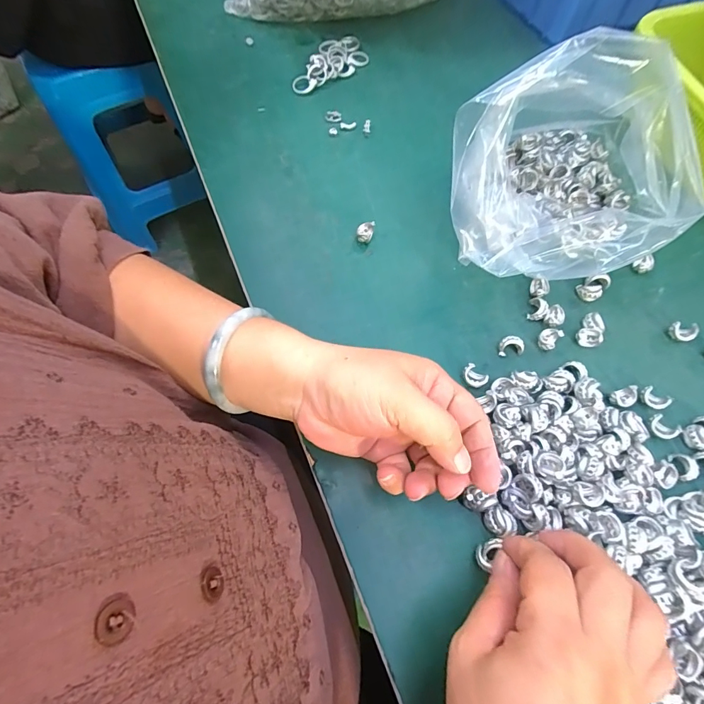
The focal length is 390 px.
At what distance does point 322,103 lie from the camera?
41.3 centimetres

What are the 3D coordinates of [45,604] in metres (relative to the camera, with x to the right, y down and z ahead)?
(-0.095, 0.079, 0.122)

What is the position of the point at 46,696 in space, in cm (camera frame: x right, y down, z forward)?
(-9.1, 10.2, 11.7)

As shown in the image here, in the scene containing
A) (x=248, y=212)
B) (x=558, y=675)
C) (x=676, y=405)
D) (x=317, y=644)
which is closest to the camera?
(x=558, y=675)

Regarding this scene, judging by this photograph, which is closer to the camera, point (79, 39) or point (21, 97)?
point (79, 39)

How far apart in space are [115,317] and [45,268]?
1.69 inches

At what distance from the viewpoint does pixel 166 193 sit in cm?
107.5

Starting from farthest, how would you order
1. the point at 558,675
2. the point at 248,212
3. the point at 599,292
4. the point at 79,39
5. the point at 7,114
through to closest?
the point at 7,114, the point at 79,39, the point at 248,212, the point at 599,292, the point at 558,675

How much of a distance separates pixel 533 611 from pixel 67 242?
30.9cm

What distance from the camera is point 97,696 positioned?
0.12m

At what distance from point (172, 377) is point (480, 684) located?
225mm

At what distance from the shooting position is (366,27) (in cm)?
47.4

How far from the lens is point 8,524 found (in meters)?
0.12

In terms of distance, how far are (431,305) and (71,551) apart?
269 mm

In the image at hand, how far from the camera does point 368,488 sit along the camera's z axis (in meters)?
0.27

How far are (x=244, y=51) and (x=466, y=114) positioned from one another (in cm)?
34.3

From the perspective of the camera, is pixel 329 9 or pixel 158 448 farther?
pixel 329 9

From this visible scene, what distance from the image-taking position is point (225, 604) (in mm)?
164

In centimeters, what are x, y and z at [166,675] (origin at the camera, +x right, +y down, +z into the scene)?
(-6.5, 11.3, 13.8)

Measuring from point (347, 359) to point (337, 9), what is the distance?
457mm

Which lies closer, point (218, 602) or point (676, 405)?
point (218, 602)

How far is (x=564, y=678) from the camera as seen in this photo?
15.3cm

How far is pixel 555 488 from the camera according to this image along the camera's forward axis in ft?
0.82
